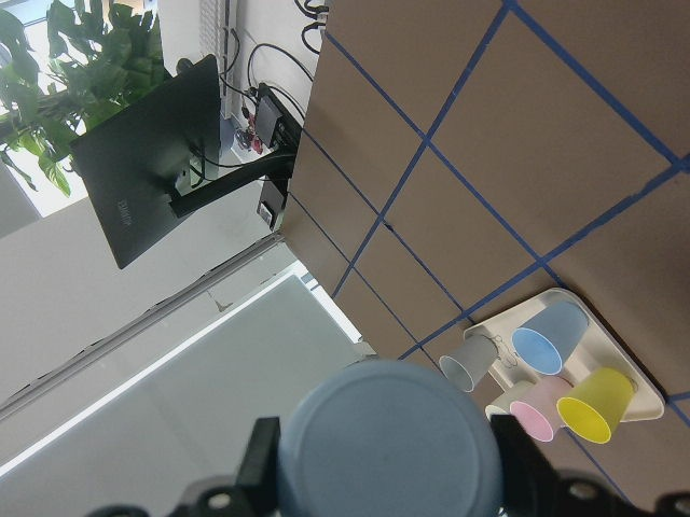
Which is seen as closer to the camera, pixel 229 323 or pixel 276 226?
pixel 276 226

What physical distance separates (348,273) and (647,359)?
68.2 centimetres

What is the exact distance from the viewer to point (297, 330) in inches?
99.47

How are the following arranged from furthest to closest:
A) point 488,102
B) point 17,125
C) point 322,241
point 17,125, point 322,241, point 488,102

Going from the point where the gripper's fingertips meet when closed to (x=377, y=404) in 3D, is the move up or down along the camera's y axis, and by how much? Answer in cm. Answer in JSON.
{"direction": "up", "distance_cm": 2.1}

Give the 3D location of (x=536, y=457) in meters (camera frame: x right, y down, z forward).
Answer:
(0.047, 0.051, 0.126)

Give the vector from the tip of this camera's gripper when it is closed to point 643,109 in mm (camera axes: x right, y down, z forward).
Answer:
(269, -200, 316)

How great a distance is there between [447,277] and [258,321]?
1.75 metres

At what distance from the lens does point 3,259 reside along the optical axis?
227.6cm

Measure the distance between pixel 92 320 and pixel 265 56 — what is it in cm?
174.2

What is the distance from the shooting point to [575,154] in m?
0.56

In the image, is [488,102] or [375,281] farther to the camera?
[375,281]

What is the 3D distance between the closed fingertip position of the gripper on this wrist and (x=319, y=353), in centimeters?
240.3

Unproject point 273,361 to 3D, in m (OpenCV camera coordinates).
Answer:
(-0.382, 0.522, 2.447)

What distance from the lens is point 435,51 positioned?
62.9 centimetres

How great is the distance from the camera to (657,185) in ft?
1.66

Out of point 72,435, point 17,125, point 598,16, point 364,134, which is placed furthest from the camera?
point 17,125

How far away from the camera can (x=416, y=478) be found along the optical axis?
0.12 m

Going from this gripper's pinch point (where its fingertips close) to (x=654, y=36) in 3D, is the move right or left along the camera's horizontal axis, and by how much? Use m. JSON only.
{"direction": "right", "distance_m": 0.256}

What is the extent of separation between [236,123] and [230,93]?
10.3cm

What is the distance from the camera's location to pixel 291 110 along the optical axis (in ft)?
3.69

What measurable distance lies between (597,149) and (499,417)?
471 mm

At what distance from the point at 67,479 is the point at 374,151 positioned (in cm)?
207.3

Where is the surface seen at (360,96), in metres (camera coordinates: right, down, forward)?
(0.015, -0.252, 0.791)

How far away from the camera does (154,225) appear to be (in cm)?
119.2

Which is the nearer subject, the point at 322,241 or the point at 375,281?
the point at 375,281

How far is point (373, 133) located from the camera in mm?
820
